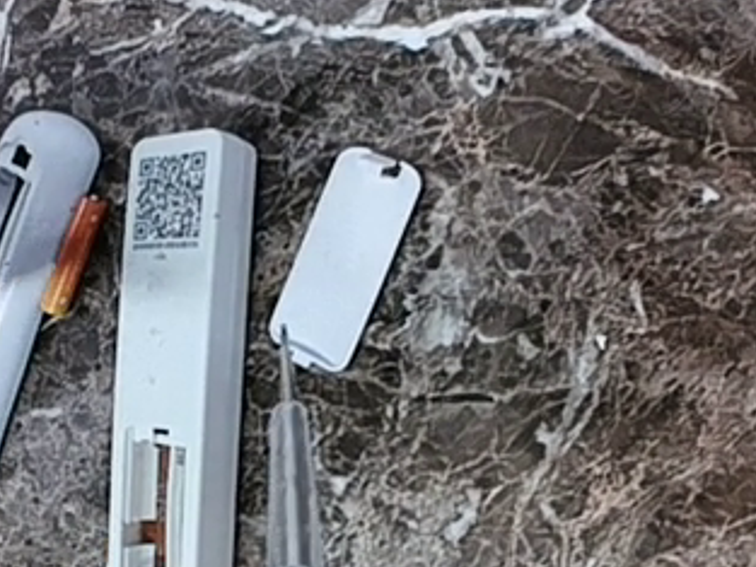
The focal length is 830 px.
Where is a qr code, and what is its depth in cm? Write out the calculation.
Location: (167, 213)
Endpoints: (165, 245), (173, 156)
Apparent size = sqrt((173 - 165)^2 + (245 - 156)^2) = 89 px
Real size ≈ 2.7 cm
Distance from the camera = focal length * real size / apparent size = 830 * 2.7 / 89 = 25.2 cm
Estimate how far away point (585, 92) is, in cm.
19.2
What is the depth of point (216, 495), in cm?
23.7
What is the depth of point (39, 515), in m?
0.296
